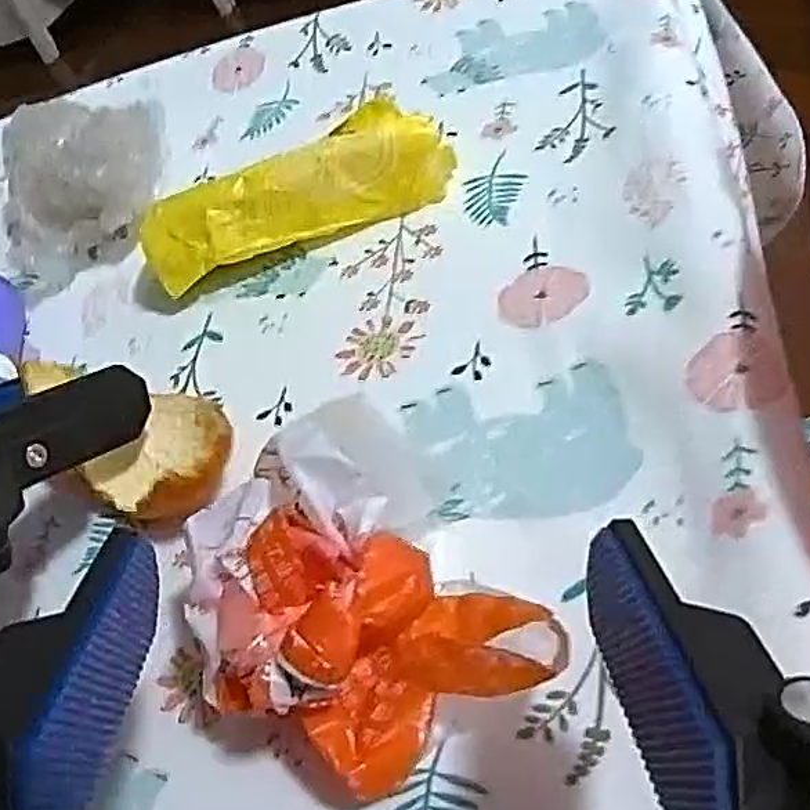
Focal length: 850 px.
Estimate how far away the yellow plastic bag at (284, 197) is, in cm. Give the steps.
True size ≈ 9.2 cm
Edges: (144, 253), (440, 135)
Apparent size = √((440 - 144)² + (253 - 135)²) = 319 px
Depth = focal length · true size / apparent size = 850 · 9.2 / 319 = 24.5 cm
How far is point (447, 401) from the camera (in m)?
0.196
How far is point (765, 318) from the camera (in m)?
0.173
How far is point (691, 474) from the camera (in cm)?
15.6
